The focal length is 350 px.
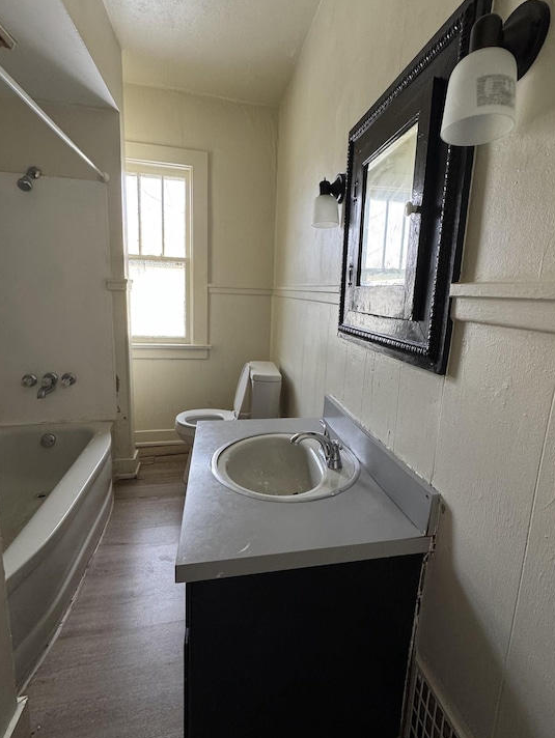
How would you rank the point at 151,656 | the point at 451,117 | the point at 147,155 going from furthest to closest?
the point at 147,155 → the point at 151,656 → the point at 451,117

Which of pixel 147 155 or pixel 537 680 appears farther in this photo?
pixel 147 155

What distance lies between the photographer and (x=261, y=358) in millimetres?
2984

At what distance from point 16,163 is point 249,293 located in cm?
160

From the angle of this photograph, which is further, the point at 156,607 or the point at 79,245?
the point at 79,245

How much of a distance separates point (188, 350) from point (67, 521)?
1543mm

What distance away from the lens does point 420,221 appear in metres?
0.78

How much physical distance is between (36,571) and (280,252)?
2.17m

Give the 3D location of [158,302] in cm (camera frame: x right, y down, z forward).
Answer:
(-93, -54, 281)

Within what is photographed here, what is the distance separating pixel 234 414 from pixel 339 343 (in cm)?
131

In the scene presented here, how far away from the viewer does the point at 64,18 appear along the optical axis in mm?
1334

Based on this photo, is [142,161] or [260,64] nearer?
[260,64]

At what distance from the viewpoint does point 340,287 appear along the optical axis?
51.4 inches

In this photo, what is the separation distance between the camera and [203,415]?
261 cm

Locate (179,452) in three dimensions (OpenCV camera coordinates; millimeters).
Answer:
(-775, 658, 2935)

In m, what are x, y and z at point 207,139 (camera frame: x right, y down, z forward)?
(-0.51, -1.71, 2.55)

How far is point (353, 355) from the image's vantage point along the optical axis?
1252 mm

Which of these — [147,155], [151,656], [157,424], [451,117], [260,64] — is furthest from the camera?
[157,424]

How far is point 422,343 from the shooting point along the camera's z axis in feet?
2.68

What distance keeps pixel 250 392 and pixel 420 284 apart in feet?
5.44

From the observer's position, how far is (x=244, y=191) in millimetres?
2671

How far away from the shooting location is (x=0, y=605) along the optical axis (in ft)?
3.30

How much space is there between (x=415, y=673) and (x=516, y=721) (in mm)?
329
